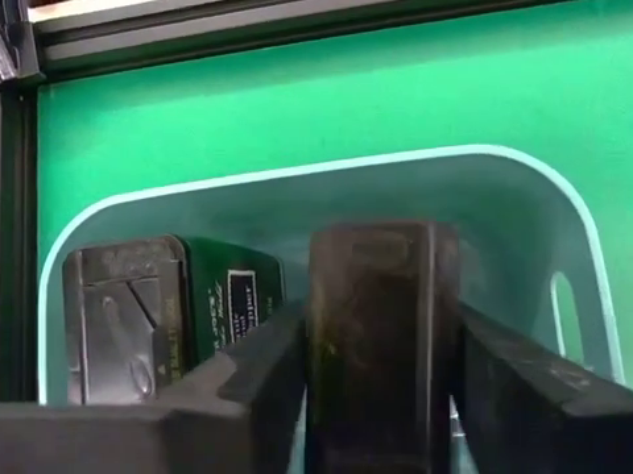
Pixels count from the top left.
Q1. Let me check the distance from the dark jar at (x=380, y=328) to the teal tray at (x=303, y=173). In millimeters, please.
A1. 51

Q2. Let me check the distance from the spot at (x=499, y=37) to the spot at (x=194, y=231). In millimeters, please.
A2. 143

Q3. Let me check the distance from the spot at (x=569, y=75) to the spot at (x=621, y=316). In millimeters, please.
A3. 95

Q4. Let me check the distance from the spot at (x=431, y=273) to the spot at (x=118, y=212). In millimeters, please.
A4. 95

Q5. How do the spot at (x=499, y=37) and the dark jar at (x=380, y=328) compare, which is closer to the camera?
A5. dark jar at (x=380, y=328)

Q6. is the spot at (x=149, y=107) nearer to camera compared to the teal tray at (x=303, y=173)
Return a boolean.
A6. false

